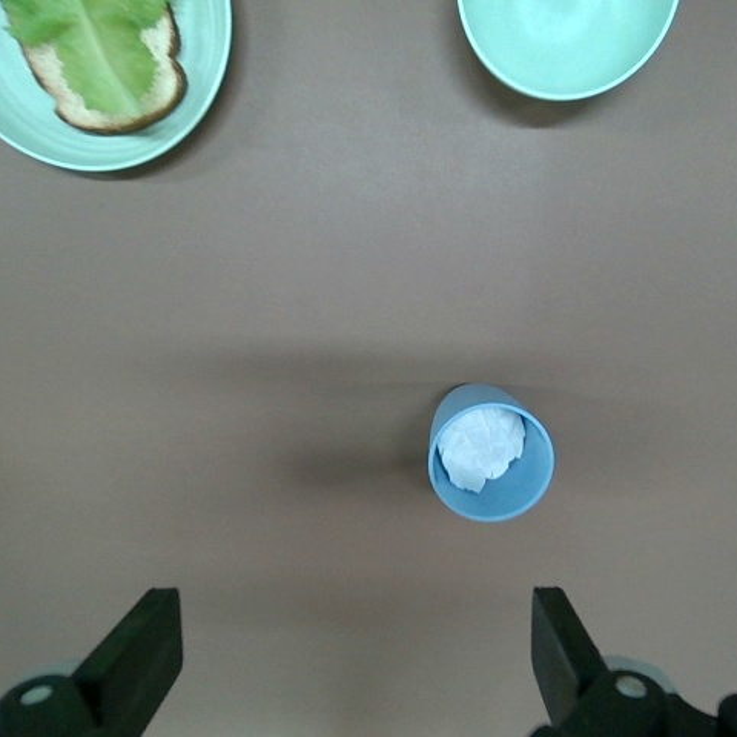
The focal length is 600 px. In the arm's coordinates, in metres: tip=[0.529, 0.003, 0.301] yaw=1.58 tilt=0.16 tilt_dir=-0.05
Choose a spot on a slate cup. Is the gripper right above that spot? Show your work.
Slate cup: pixel (525, 484)
Going straight down, the gripper lands at: (386, 356)
Error right in the picture ≈ 0.094 m
Error up in the picture ≈ -0.071 m
Picture right, in the arm's axes = (cos(yaw), sin(yaw)) = (cos(1.58), sin(1.58)) = (-0.009, 1.000)
Picture up, in the arm's axes = (-sin(yaw), cos(yaw)) = (-1.000, -0.009)
Move = error right * picture right + error up * picture up = 0.094 * (-0.009, 1.000) + (-0.071) * (-1.000, -0.009) = (0.070, 0.095) m
Goal = tip + move = (0.529, 0.003) + (0.070, 0.095) = (0.599, 0.098) m
Distance to move = sqrt(0.070^2 + 0.095^2) = 0.118 m
Lined up (within 0.02 m)? 0.118 >= 0.02, so no
